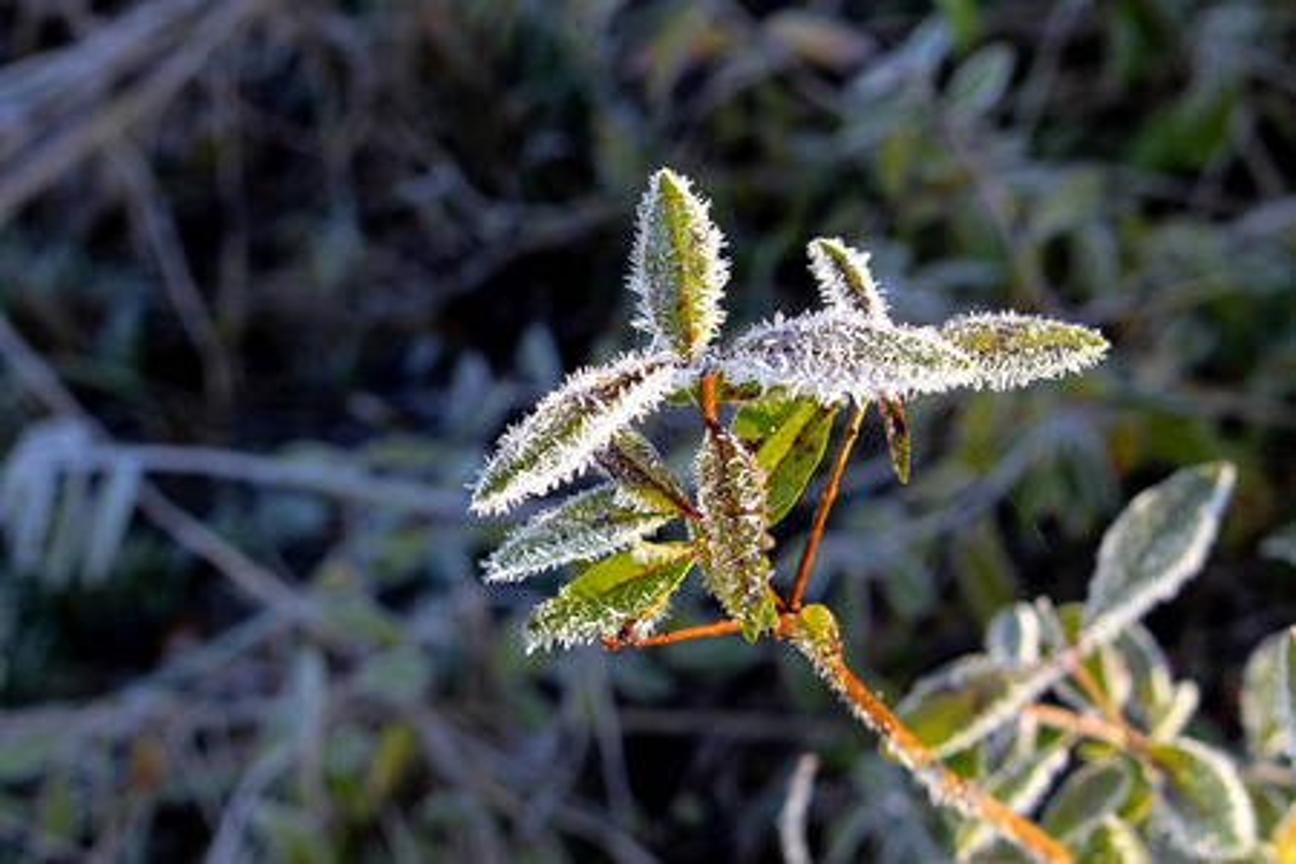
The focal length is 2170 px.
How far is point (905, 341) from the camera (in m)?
0.252
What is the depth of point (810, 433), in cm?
28.5
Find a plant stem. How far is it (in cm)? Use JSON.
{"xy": [825, 505], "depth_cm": 28.0}
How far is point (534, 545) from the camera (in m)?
0.272
